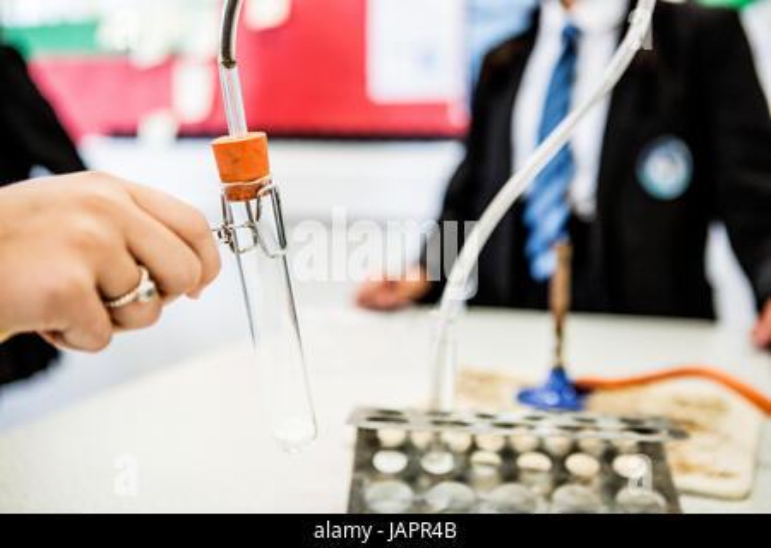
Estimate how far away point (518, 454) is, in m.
0.46
